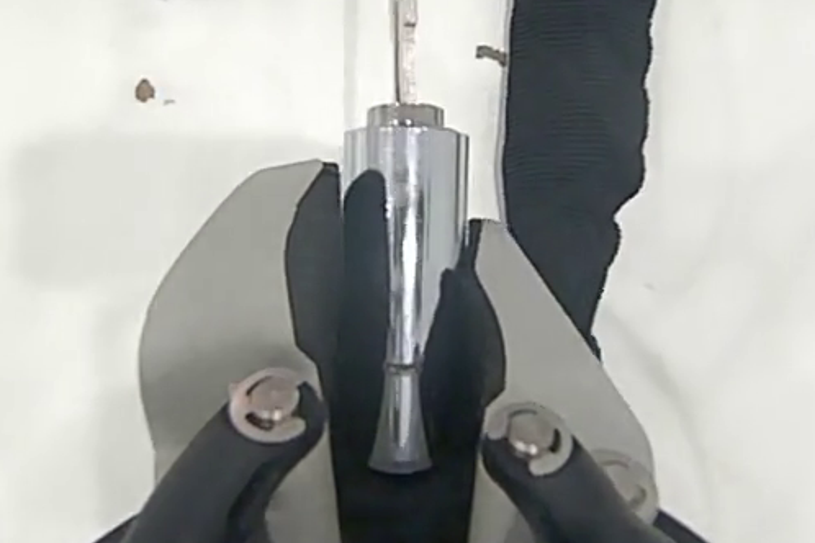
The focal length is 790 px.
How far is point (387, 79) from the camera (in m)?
0.19
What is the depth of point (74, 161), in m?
0.18
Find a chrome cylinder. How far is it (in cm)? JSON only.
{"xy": [423, 161], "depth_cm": 11.6}
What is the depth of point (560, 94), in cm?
17.4
